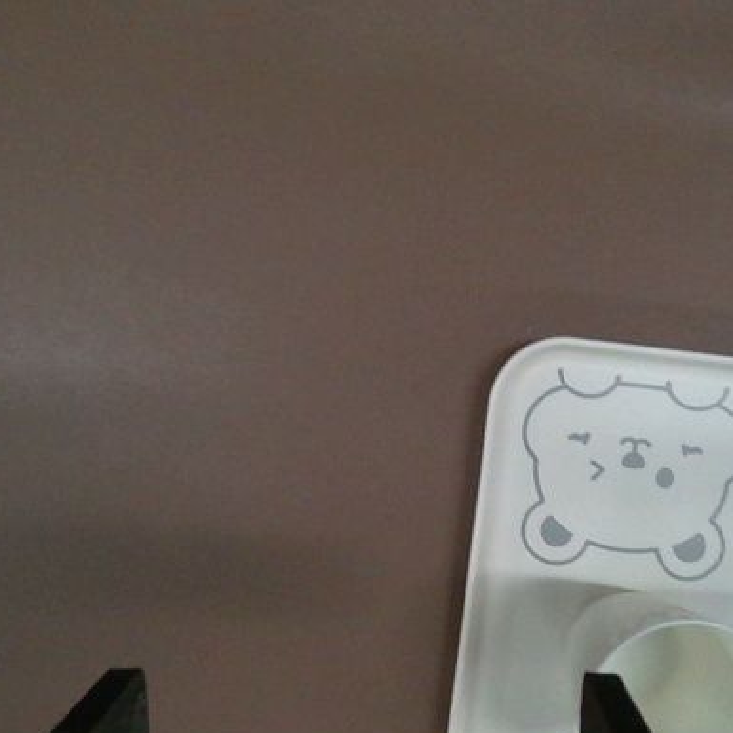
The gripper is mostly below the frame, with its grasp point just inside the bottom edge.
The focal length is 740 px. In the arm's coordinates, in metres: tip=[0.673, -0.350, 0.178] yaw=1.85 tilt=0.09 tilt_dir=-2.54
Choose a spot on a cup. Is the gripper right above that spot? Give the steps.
Cup: at (690, 703)
Spot straight below the gripper: (400, 565)
Gap right in the picture ≈ 0.133 m
Gap up in the picture ≈ -0.064 m
Picture right, in the arm's axes = (cos(yaw), sin(yaw)) = (cos(1.85), sin(1.85)) = (-0.276, 0.961)
Picture up, in the arm's axes = (-sin(yaw), cos(yaw)) = (-0.961, -0.276)
Move = gap right × picture right + gap up × picture up = 0.133 × (-0.276, 0.961) + (-0.064) × (-0.961, -0.276) = (0.025, 0.145) m
New position = tip + move = (0.673, -0.350) + (0.025, 0.145) = (0.698, -0.205) m
Length of the move = √(0.025² + 0.145²) = 0.147 m
Lined up (within 0.02 m)? 0.147 ≥ 0.02, so no
